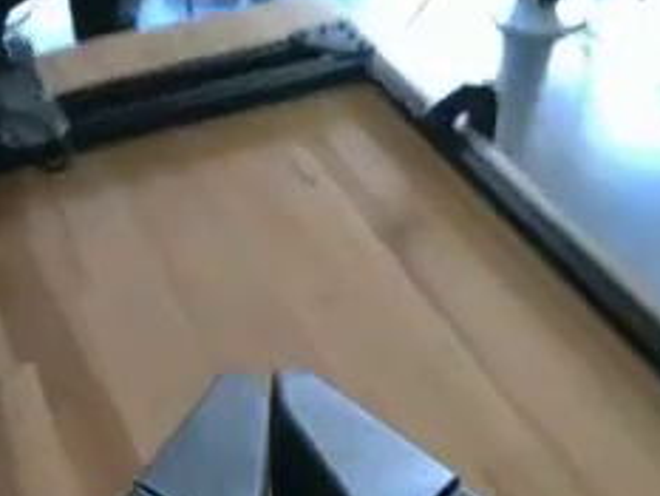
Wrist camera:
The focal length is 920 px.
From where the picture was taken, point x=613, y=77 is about 8.4 feet away.
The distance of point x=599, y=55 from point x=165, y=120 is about 6.8 feet.
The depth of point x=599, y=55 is 8.7 feet.
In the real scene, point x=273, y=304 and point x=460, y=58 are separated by 6.8 feet, point to point.
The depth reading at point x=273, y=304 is 2.1 feet.
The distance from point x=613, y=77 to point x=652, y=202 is 1.7 feet.
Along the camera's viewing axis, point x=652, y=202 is 7.1 feet out.
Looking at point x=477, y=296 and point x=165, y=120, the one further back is point x=165, y=120.
